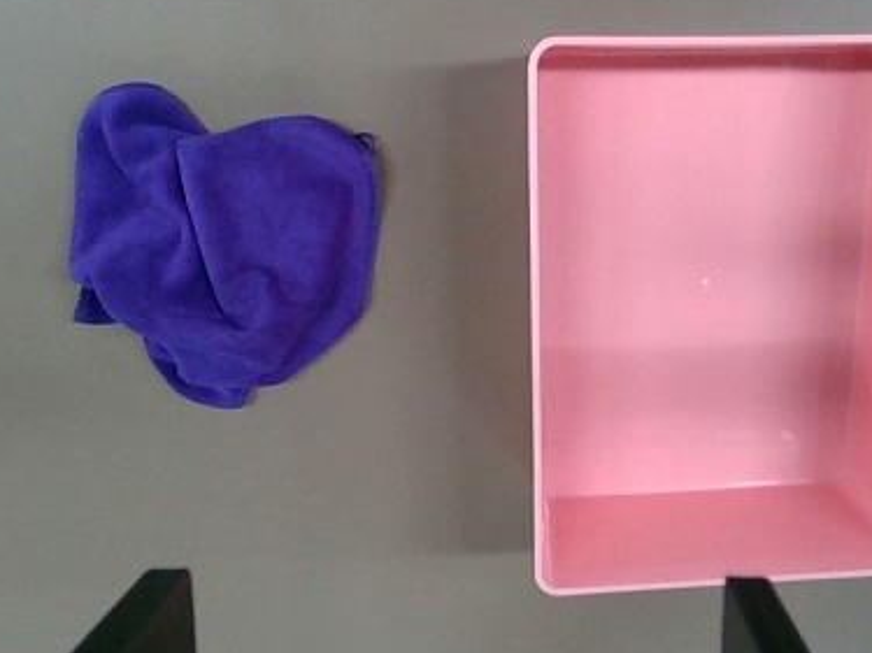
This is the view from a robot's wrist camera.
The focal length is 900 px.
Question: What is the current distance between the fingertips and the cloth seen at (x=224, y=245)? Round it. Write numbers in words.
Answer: seventeen inches

